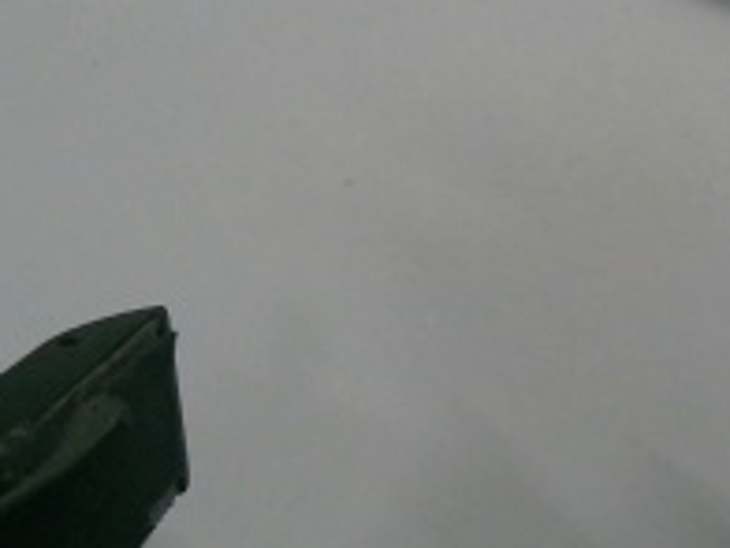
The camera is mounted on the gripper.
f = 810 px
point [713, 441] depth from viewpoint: 5.1 in
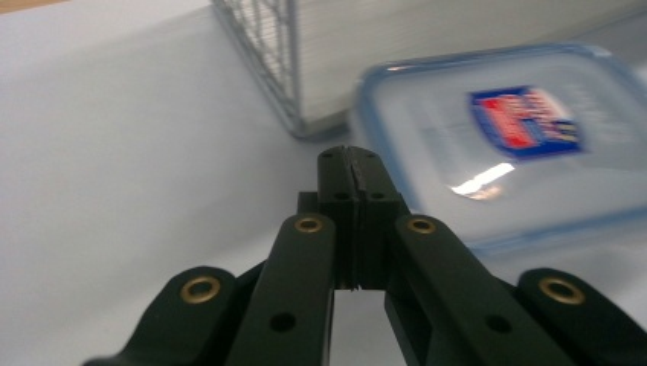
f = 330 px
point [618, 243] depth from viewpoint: 5.9 in
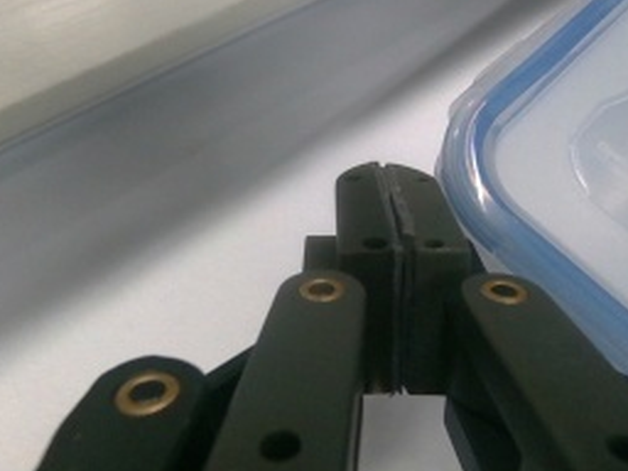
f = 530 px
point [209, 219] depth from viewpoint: 5.1 in
